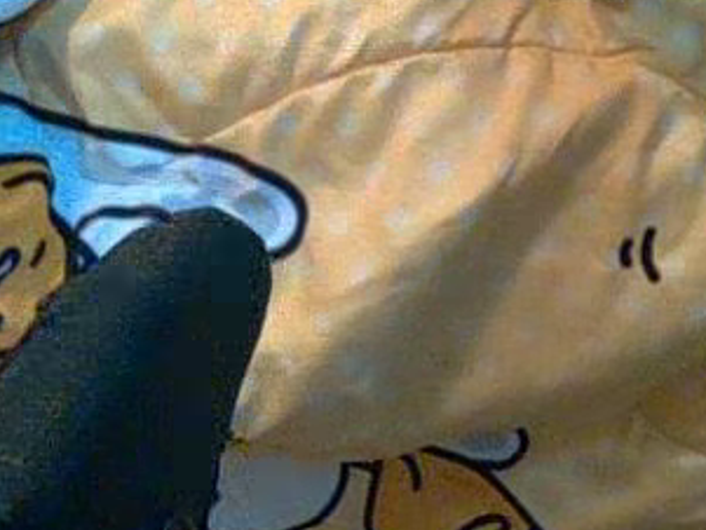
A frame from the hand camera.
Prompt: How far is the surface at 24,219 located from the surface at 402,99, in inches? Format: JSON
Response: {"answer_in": 6.3}

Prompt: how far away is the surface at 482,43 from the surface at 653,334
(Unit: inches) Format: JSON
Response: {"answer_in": 6.0}

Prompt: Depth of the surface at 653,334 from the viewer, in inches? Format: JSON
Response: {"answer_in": 16.7}

